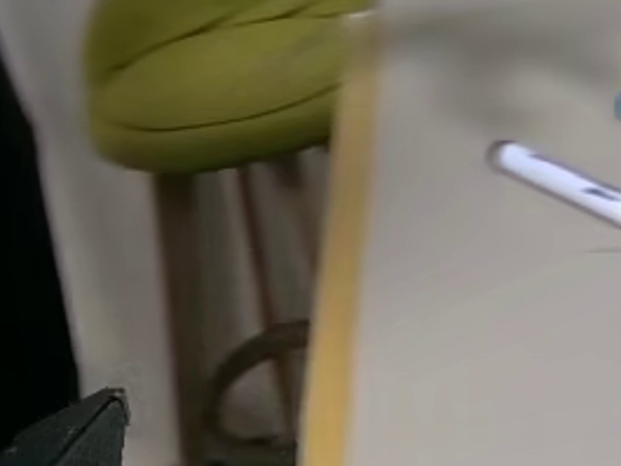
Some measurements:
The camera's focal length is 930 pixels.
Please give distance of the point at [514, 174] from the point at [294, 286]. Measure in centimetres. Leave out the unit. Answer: 84.2
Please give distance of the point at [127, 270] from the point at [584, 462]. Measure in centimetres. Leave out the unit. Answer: 123.6
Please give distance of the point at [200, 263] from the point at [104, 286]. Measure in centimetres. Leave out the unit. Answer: 40.0
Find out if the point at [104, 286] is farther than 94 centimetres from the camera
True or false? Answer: true
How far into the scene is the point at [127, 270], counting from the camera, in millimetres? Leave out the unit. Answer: 1451
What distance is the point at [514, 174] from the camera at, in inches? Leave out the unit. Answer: 18.2
